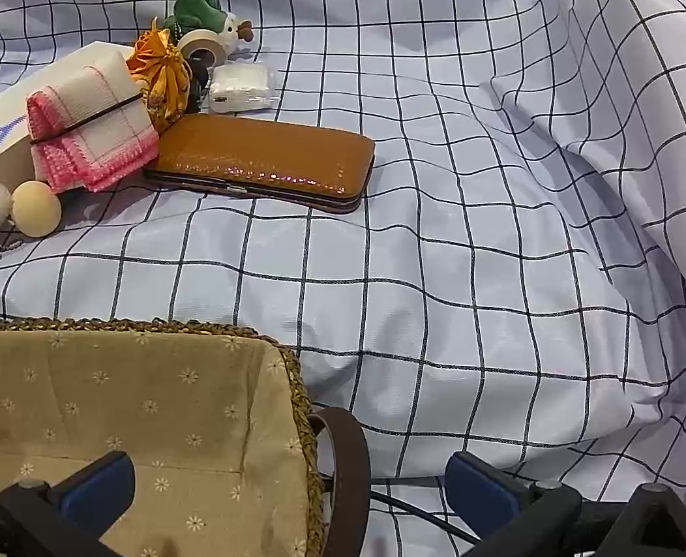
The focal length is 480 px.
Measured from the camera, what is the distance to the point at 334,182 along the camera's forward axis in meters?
0.300

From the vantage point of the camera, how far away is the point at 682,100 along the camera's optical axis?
21.5 centimetres

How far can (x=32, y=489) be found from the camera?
0.071m

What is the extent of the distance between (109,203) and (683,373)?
394 mm

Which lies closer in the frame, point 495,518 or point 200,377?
point 495,518

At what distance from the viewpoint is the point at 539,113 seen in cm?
36.3

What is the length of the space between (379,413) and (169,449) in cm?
12.6

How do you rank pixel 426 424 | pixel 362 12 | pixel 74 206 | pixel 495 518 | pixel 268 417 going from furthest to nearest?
pixel 362 12 > pixel 74 206 > pixel 426 424 > pixel 268 417 > pixel 495 518

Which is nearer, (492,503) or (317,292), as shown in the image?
(492,503)

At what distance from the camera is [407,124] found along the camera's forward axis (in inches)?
15.74

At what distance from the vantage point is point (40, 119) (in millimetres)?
244

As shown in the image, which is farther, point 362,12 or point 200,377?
point 362,12

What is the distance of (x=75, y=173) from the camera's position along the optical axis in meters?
0.264

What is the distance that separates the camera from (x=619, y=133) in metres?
0.289

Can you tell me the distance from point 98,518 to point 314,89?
16.32 inches

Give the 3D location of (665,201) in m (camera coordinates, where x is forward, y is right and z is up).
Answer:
(0.236, 0.188, 0.050)

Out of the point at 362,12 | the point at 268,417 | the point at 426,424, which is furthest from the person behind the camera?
the point at 362,12

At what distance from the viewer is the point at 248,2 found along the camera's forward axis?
0.468 meters

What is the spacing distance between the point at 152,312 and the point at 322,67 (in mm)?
325

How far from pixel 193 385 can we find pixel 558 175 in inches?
11.92

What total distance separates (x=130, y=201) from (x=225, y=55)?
0.207 metres

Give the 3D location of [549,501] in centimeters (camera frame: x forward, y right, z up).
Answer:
(7.7, 3.9, -3.9)

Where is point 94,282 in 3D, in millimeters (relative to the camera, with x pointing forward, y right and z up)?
(247, -138, 1)
